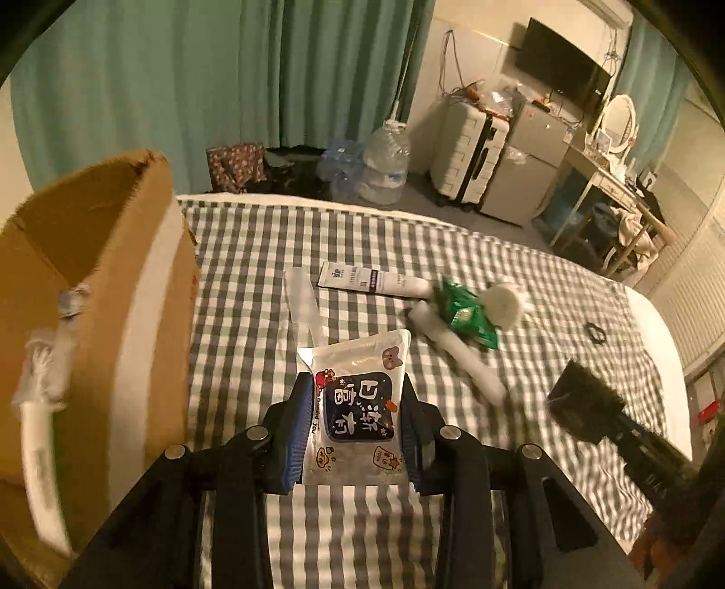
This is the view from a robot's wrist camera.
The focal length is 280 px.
depth of the spot at 481,218
Use a full sentence.
Answer:
Along the camera's viewing axis, the spot at 481,218 is 1.478 m out.
closest to cam between the spot at 157,435 and the spot at 357,93? Use a full sentence.
Answer:
Out of the spot at 157,435 and the spot at 357,93, closest to the camera is the spot at 157,435.
I want the one farther from the camera, the spot at 430,391 or the spot at 165,385. Use a full sentence.
Answer:
Of the spot at 430,391 and the spot at 165,385, the more distant from the viewpoint is the spot at 430,391.
Identify whichever of the spot at 509,159 and the spot at 322,279 lies farther from the camera. Use a full sentence.
Answer:
Comparing the spot at 322,279 and the spot at 509,159, the more distant object is the spot at 509,159.
